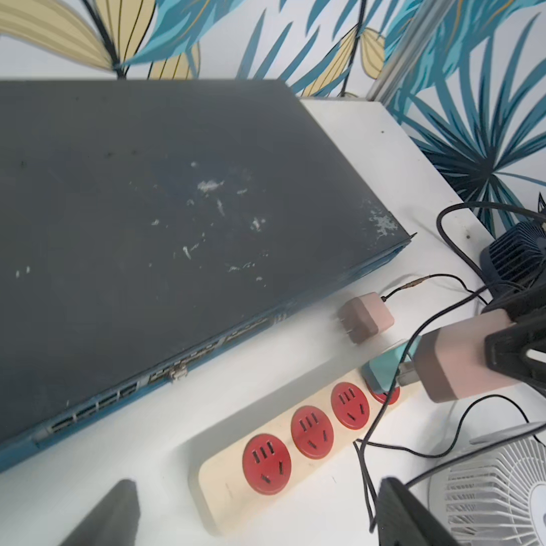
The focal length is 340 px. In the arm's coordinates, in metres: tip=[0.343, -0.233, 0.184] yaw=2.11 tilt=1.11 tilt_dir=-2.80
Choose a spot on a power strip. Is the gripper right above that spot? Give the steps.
Power strip: at (268, 461)
Spot straight below the gripper: (162, 524)
Error right in the image ≈ 0.064 m
Error up in the image ≈ 0.034 m
Image right, in the arm's axes = (cos(yaw), sin(yaw)) = (cos(2.11), sin(2.11)) = (-0.513, 0.858)
Image up, in the arm's axes = (-sin(yaw), cos(yaw)) = (-0.858, -0.513)
Move = error right × image right + error up × image up = 0.064 × (-0.513, 0.858) + 0.034 × (-0.858, -0.513) = (-0.062, 0.037) m
Target = tip + move = (0.343, -0.233) + (-0.062, 0.037) = (0.281, -0.196) m
Distance to move = √((-0.062)² + 0.037²) = 0.072 m
Lined up (within 0.02 m)? 0.072 ≥ 0.02, so no
